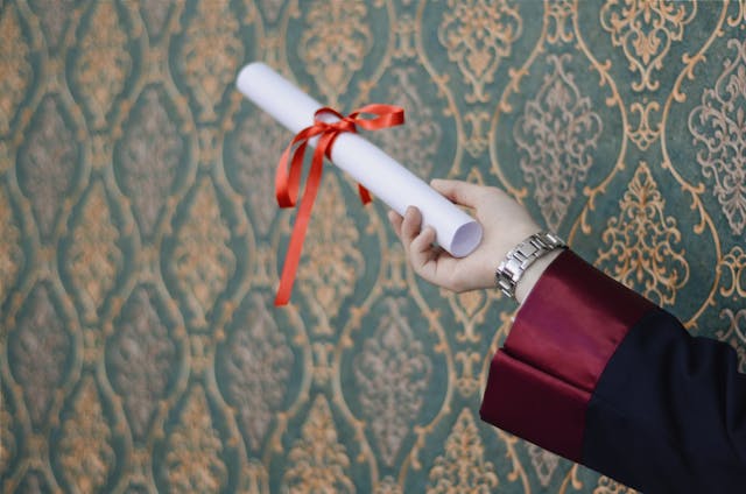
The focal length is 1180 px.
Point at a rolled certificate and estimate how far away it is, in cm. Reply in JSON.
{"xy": [363, 160], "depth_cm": 112.3}
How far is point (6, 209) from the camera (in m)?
1.50
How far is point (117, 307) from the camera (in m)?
1.46
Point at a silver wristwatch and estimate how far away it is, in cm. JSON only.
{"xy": [525, 259], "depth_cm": 102.3}
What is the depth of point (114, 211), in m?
1.46
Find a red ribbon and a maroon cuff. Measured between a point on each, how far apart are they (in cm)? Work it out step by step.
Red ribbon: at (315, 174), depth ≈ 117.0 cm
Maroon cuff: at (558, 353), depth ≈ 96.3 cm
Gap across the image ≈ 26.2 cm
Depth gap = 117.0 − 96.3 = 20.7 cm
Distance = √(gap across the image² + depth gap²) = √(26.2² + 20.7²) = 33.4 cm
